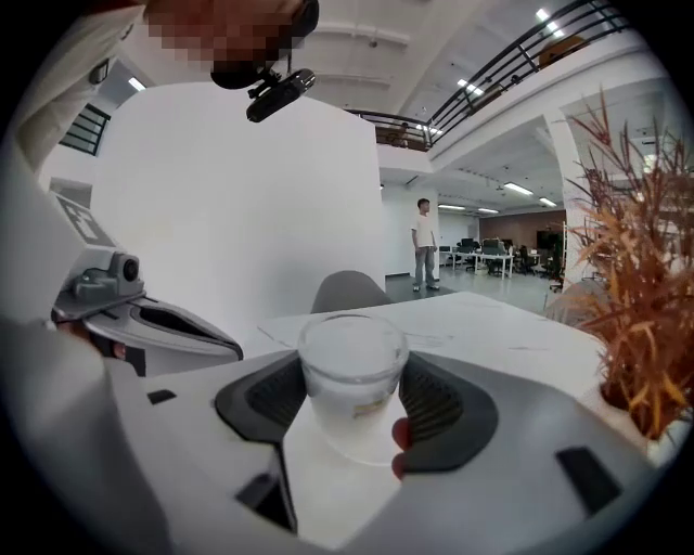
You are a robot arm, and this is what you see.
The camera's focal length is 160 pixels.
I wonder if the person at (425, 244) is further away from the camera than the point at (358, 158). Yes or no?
Yes.
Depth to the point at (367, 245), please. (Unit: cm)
The point at (367, 245) sits about 123.0 cm away.
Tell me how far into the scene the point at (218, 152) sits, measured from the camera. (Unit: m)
Approximately 0.852 m.
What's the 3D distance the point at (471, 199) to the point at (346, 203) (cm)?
Around 567.9 cm.
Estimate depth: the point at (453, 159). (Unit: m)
Roughly 2.164 m.
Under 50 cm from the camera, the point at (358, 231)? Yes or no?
No.
